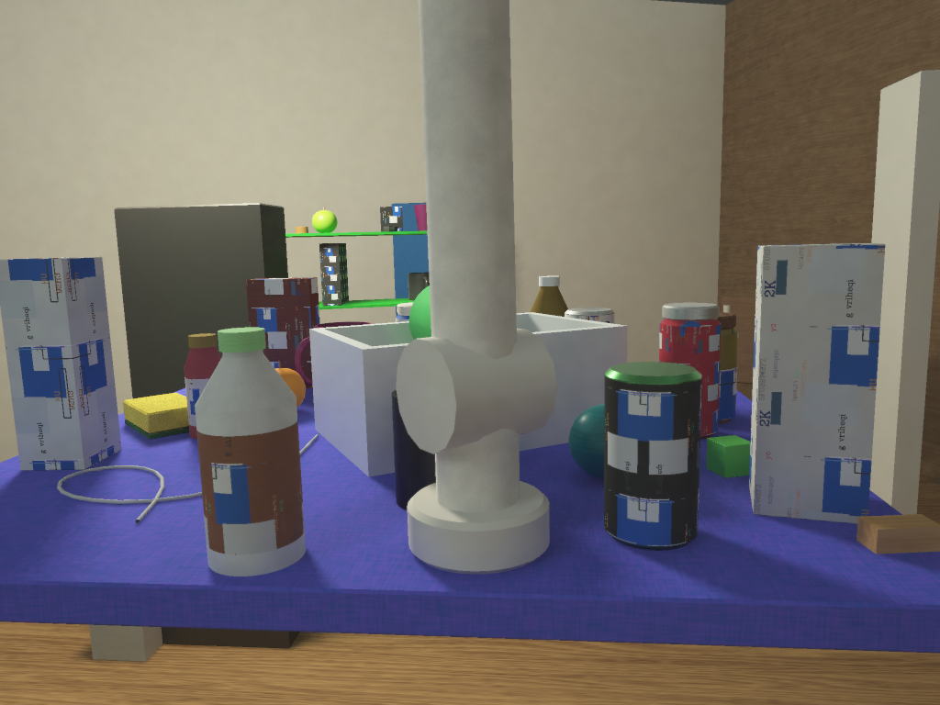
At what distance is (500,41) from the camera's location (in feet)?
1.429

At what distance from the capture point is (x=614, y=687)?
1.733 metres

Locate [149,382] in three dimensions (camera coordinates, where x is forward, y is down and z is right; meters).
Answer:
(1.853, 0.078, -0.843)

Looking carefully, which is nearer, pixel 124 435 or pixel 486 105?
pixel 486 105

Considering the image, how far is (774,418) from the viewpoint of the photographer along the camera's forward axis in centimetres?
52.8

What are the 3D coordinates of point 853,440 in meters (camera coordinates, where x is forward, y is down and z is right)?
(0.513, 0.064, 0.279)

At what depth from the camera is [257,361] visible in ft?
1.524

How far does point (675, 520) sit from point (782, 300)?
0.179m

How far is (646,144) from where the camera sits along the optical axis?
432.6 centimetres

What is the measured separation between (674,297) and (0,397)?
12.724ft

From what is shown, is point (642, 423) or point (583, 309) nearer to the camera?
point (642, 423)

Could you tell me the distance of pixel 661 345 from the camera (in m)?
0.759

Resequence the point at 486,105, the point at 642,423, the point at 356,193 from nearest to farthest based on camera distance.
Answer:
the point at 486,105 → the point at 642,423 → the point at 356,193

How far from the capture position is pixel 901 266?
6.037 feet

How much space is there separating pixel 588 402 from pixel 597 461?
6.20 inches

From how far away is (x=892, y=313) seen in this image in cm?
189.0

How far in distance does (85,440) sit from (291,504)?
34.7 cm
